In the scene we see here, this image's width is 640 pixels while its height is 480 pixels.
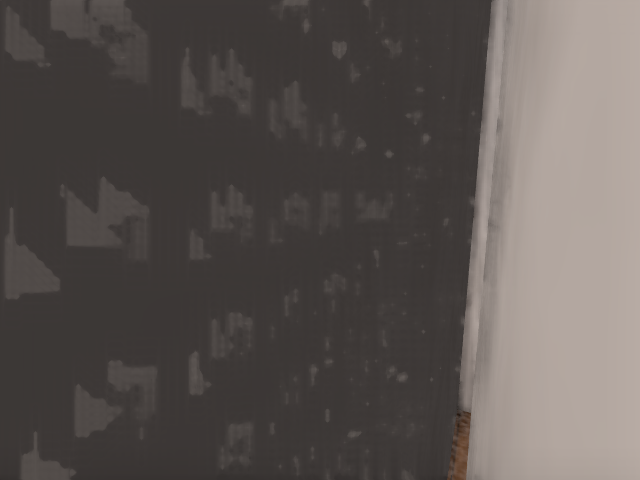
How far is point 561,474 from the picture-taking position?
81 mm

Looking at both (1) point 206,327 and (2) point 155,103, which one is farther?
(1) point 206,327

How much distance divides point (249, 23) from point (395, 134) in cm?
21.8

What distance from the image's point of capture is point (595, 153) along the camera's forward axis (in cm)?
7.7

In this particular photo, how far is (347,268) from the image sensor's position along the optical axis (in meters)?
0.23

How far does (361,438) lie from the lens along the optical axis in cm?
29.8

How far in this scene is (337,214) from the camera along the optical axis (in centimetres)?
21.0

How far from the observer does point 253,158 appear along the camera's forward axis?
131 mm

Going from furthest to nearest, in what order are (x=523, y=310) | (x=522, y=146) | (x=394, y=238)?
(x=394, y=238) > (x=522, y=146) > (x=523, y=310)

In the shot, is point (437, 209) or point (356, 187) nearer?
point (356, 187)

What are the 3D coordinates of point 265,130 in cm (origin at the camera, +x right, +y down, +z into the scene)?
(-2.1, -4.2, 13.6)

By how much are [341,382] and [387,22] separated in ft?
0.88

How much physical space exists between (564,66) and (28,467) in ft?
0.61

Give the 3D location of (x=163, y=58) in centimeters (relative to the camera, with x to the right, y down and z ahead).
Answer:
(-4.1, -4.7, 9.2)

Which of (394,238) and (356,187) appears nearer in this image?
(356,187)

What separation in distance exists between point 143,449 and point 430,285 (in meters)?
0.59

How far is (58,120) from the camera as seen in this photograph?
0.07 meters

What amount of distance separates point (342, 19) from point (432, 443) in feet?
3.42

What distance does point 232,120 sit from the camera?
0.12 m

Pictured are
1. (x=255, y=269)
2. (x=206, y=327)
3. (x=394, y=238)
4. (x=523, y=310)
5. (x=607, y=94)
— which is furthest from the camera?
(x=394, y=238)

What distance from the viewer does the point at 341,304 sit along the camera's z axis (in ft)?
0.75

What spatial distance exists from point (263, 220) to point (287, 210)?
0.02 metres

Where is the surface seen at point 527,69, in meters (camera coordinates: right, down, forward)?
(0.162, -0.133, 0.276)
